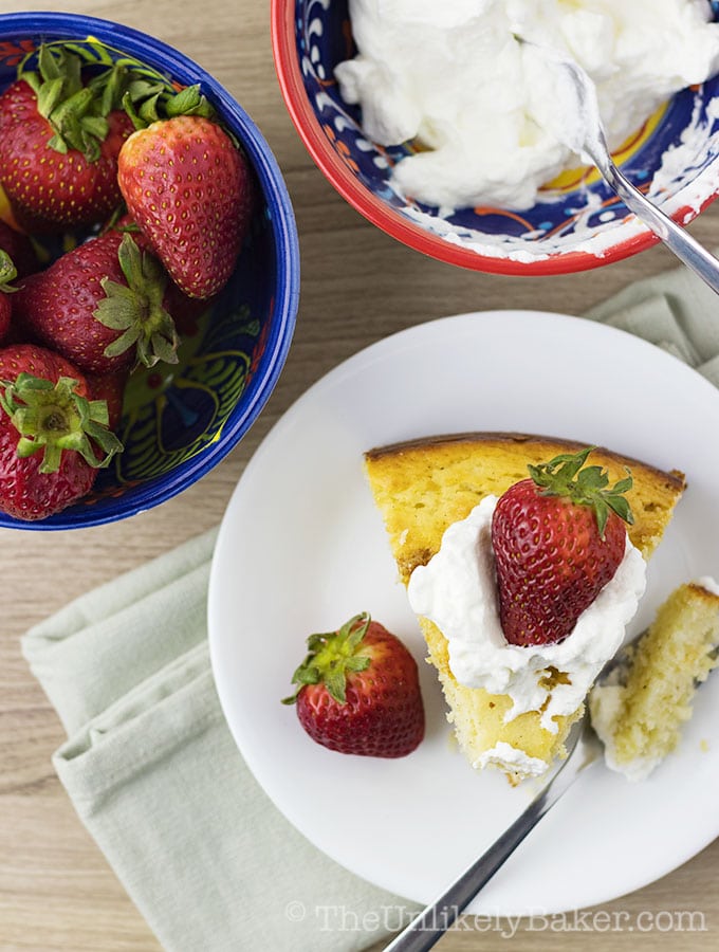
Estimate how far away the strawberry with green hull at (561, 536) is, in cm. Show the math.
Endpoints: (558, 457), (558, 643)
Real span ≈ 4.9 cm
Span in pixels = 643 - 457 = 186 px
Focal length ≈ 1750 px
Depth = focal length × real span / span in pixels = 1750 × 4.9 / 186 = 46.1 cm
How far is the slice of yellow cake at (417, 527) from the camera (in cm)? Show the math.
Endpoints: (518, 436), (518, 784)
Real span ≈ 10.1 cm
Span in pixels = 784 - 436 = 348 px
Depth = focal length × real span / span in pixels = 1750 × 10.1 / 348 = 50.8 cm
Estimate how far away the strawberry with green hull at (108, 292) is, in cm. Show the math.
Endpoints: (18, 301), (171, 301)
Real span ≈ 4.0 cm
Span in pixels = 171 - 18 = 153 px
Depth = focal length × real span / span in pixels = 1750 × 4.0 / 153 = 45.8 cm
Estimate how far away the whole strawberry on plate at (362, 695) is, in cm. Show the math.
Endpoints: (363, 613), (362, 757)
Real span ≈ 4.2 cm
Span in pixels = √((363 - 362)² + (757 - 613)²) = 144 px
Depth = focal length × real span / span in pixels = 1750 × 4.2 / 144 = 51.0 cm
